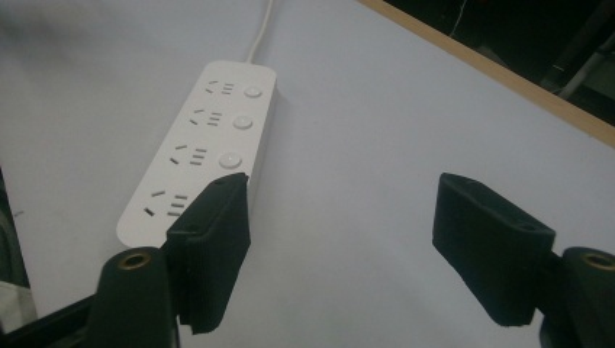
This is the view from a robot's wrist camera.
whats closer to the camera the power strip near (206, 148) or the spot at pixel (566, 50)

the power strip near (206, 148)

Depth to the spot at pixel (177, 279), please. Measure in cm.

6.9 cm

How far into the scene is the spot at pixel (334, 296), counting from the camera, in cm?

19.9 cm

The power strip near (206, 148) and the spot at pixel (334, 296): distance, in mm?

133 mm

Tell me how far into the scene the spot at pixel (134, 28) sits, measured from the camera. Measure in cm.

38.5 cm

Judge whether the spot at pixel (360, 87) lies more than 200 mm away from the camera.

yep

